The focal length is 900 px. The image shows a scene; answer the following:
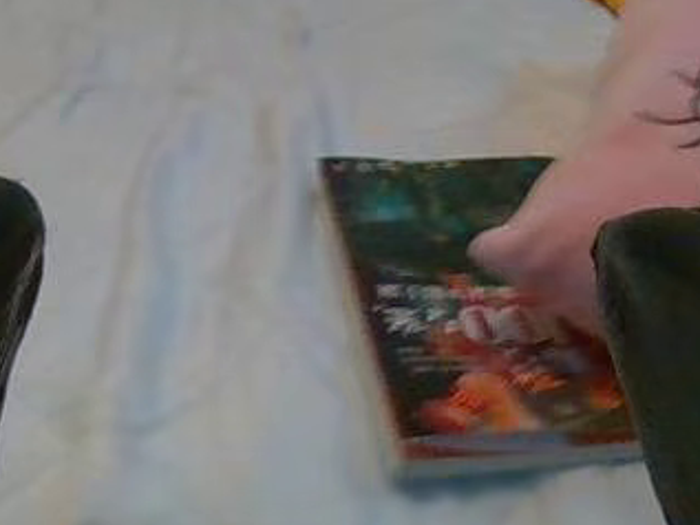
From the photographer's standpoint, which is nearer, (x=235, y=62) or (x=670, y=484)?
(x=670, y=484)

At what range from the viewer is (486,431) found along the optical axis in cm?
35.1

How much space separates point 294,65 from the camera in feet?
2.21

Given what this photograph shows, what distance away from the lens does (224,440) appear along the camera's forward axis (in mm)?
366

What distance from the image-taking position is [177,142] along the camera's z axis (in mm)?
566

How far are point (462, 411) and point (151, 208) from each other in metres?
0.23

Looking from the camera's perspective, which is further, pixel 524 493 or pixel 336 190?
pixel 336 190

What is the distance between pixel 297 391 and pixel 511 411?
0.292 ft

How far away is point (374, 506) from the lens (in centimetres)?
35.3

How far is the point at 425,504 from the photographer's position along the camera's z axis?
35.5 cm

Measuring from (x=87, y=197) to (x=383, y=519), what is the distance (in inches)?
10.37

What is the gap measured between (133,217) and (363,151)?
6.03 inches

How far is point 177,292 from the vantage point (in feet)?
1.44

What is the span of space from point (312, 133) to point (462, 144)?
9.6 centimetres

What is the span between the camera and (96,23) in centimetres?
74.6

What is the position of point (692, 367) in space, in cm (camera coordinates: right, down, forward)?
(3.1, 0.9, 8.7)

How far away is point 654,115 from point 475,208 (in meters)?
0.14

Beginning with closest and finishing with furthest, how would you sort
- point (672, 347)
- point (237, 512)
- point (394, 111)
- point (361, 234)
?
point (672, 347) < point (237, 512) < point (361, 234) < point (394, 111)

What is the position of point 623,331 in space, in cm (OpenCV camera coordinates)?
(2.9, 0.7, 10.2)

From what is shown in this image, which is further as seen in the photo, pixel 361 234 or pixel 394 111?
pixel 394 111

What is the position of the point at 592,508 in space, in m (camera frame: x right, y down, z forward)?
(0.090, 0.091, 0.359)

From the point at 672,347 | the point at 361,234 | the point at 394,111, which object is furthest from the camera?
the point at 394,111

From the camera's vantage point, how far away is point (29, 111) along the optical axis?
60.1 centimetres
